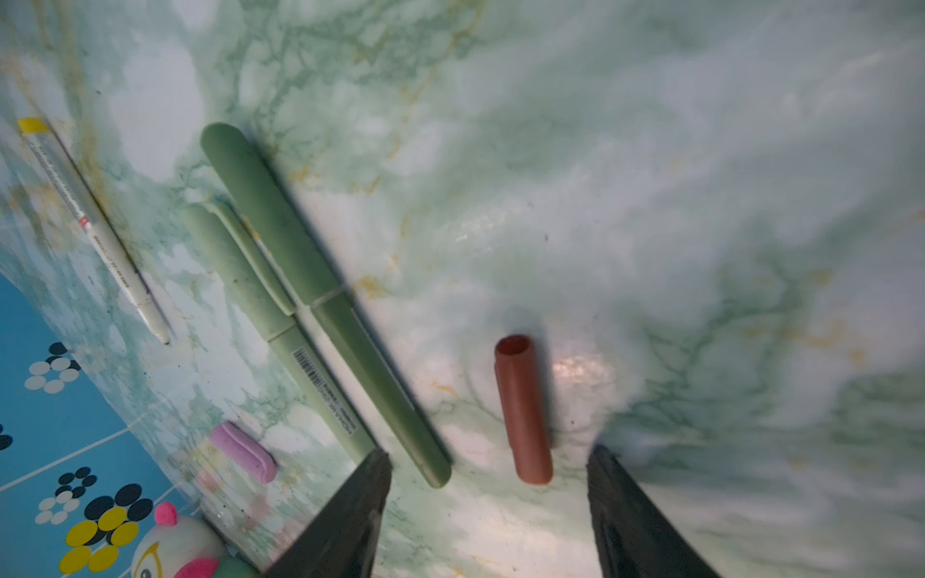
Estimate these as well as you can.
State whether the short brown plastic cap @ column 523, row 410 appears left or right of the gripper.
right

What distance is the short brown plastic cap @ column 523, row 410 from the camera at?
approx. 3 in

